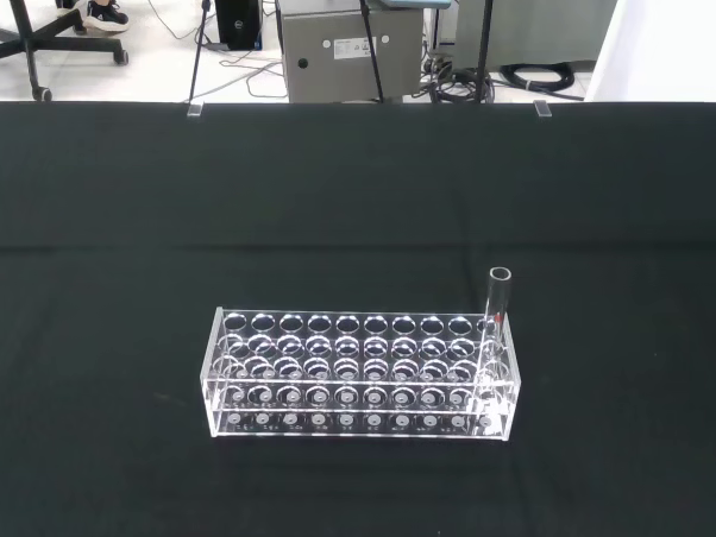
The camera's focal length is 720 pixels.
Q: Of the two, the rack near <360, 373> and pixel <201, 223>, which one is farther back? (Use none if it's out of view.)
A: pixel <201, 223>
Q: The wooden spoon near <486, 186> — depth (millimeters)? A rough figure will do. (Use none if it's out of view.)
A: none
Q: Could you estimate how far pixel <413, 317> is from the camera (millimeters)? A rough figure will do.
A: 615 millimeters
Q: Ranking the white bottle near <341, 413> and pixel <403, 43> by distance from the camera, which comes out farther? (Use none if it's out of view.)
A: none
